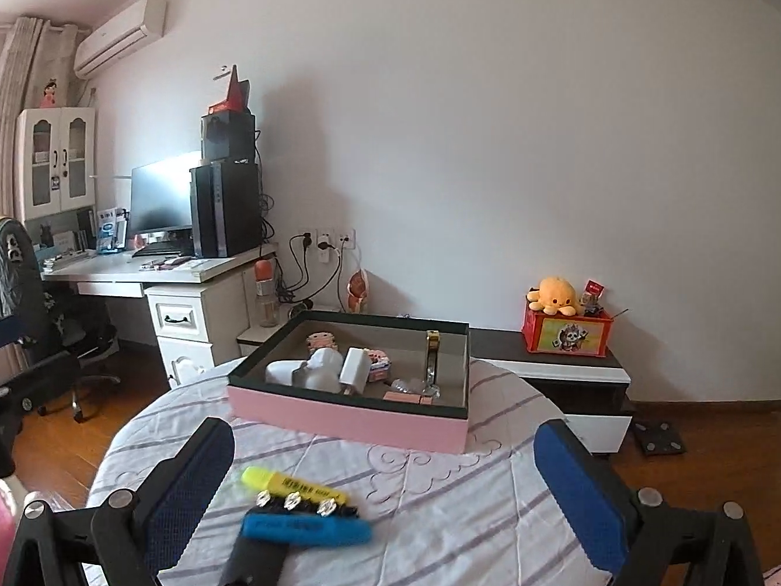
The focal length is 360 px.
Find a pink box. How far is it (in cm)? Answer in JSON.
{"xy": [438, 427], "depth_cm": 35.6}
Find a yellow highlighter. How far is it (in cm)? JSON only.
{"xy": [257, 477], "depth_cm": 30.5}
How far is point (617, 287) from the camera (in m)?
1.300
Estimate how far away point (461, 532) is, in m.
0.261
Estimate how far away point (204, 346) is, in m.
1.172
